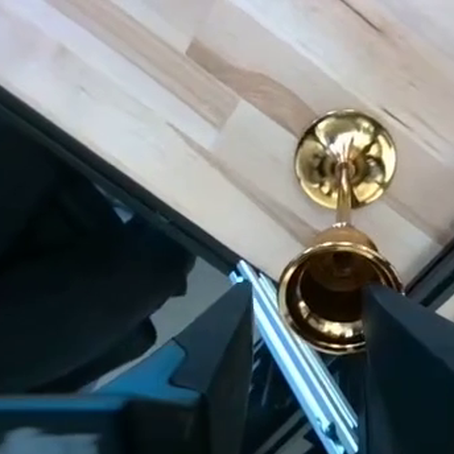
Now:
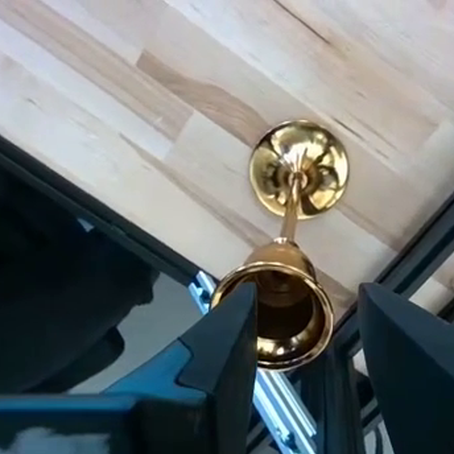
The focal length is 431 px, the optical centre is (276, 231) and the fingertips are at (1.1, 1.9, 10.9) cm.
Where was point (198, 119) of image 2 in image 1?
[245, 108]
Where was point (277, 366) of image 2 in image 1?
[344, 349]
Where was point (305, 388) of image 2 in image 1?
[344, 380]
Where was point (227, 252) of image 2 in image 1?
[269, 242]
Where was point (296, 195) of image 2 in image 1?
[345, 184]
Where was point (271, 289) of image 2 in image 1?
[332, 274]
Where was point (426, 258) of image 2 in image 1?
out of view
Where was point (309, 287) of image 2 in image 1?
[379, 268]
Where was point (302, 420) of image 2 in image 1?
[343, 411]
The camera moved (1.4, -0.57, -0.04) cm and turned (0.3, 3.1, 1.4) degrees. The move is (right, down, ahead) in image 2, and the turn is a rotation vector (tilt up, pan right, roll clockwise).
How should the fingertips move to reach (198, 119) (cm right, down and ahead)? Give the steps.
In image 1: (245, 108)
Lens distortion: small
Corrected for the turn = (245, 108) rotated by (-0.3, -3.1, -1.4) degrees = (219, 111)
Parallax in x = 219 - 198 = 21 px
Pixels from centre = 219 - 276 = -57 px
Depth = (focal length × move right - pixels from centre × move ahead) / parallax = (431 × 1.4 - (-57) × (-0.04)) / 21 = (603.4 - 2.28) / 21 = 601.12 / 21 = 28.6 cm
Right of the camera = (x - centre x) × depth / focal length = (198 - 276) × 28.6 / 431 = -5.2 cm
Down from the camera = (y - centre y) × depth / focal length = (119 - 231) × 28.6 / 431 = -7.4 cm
From the fingertips = (right, down, depth) - fingertips = (-5.2, -7.4, 28.6) - (1.1, 1.9, 10.9) = (-6.3, -9.3, 17.7) cm
Between the fingers? no
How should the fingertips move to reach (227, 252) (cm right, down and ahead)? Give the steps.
In image 1: (269, 242)
Lens distortion: small
Corrected for the turn = (269, 242) rotated by (-0.3, -3.1, -1.4) degrees = (246, 245)
Parallax in x = 246 - 227 = 19 px
Pixels from centre = 246 - 276 = -30 px
Depth = (focal length × move right - pixels from centre × move ahead) / parallax = (431 × 1.4 - (-30) × (-0.04)) / 19 = (603.4 - 1.2) / 19 = 602.2 / 19 = 31.7 cm
Right of the camera = (x - centre x) × depth / focal length = (227 - 276) × 31.7 / 431 = -3.6 cm
Down from the camera = (y - centre y) × depth / focal length = (252 - 231) × 31.7 / 431 = 1.5 cm
From the fingertips = (right, down, depth) - fingertips = (-3.6, 1.5, 31.7) - (1.1, 1.9, 10.9) = (-4.7, -0.4, 20.8) cm
Between the fingers? no
